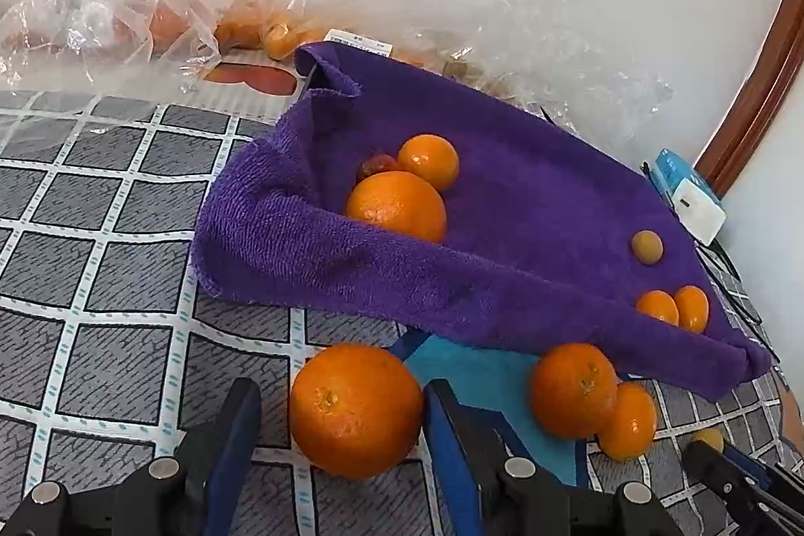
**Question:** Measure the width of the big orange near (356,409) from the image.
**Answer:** 3.7 centimeters

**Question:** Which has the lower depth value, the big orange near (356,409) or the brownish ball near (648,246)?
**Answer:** the big orange

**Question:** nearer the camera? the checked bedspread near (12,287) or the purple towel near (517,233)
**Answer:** the checked bedspread

